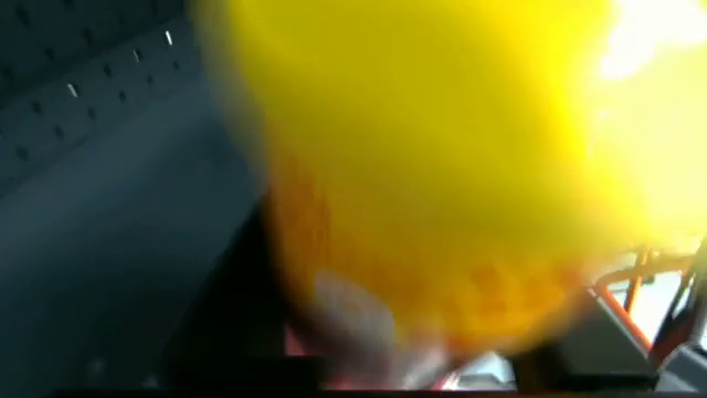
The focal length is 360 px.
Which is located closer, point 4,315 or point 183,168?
point 4,315

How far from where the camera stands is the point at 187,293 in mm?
216

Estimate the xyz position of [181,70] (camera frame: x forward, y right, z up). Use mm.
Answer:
(299, -144, 111)

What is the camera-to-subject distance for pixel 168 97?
11.49 inches

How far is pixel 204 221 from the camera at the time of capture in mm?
241

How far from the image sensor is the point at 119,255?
0.729ft

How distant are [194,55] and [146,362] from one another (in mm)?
238

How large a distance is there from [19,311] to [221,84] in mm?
209

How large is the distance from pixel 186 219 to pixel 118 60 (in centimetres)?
12.5

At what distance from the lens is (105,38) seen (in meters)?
0.236

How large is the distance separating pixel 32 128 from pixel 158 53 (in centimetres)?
9.9

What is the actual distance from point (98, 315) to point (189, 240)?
6.3 centimetres

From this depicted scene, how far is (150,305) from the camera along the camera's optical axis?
0.210 metres

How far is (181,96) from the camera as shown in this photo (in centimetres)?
29.4

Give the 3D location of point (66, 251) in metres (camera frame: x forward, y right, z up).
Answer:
(0.219, -0.176, -0.030)

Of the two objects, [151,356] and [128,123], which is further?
[128,123]

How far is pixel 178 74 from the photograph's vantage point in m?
0.298

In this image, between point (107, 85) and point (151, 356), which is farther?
point (107, 85)

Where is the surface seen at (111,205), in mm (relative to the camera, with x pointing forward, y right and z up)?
(238, -162, -1)

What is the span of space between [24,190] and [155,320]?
13.0 centimetres

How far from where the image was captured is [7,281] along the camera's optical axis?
0.675 feet
